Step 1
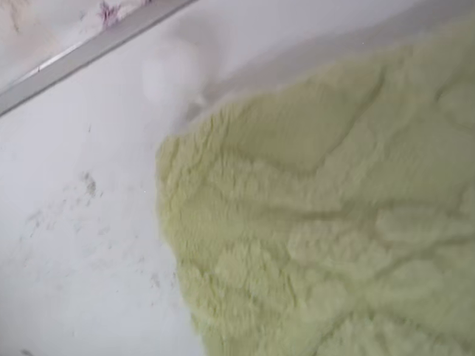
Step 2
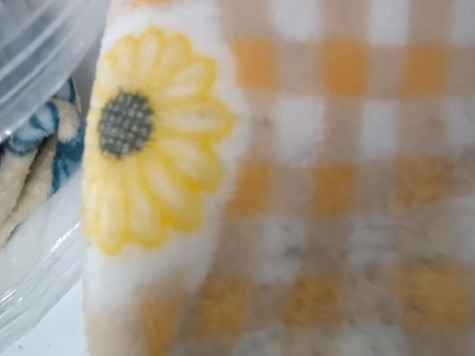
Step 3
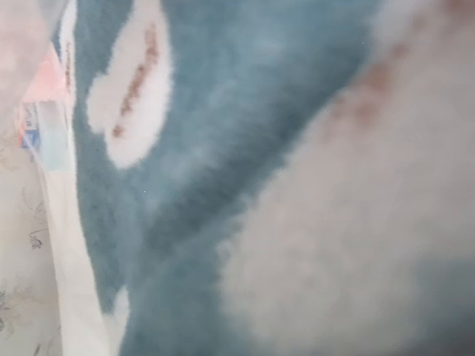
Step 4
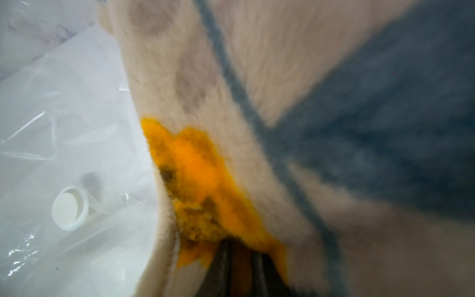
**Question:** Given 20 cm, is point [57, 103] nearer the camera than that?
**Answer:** No.

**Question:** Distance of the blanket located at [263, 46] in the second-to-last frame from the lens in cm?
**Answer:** 7.2 cm.

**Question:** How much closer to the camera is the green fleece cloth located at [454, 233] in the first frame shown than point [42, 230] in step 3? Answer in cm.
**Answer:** 41.1 cm.

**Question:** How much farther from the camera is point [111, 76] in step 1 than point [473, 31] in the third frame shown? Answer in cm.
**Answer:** 24.6 cm.

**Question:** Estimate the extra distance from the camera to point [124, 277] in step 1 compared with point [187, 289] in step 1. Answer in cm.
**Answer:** 3.4 cm.

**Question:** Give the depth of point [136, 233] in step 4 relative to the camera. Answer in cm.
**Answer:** 20.8 cm.

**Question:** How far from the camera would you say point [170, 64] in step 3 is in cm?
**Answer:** 10.4 cm.

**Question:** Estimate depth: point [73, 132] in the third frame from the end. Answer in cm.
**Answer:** 19.9 cm.

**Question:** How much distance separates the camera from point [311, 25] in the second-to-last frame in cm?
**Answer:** 6.6 cm.

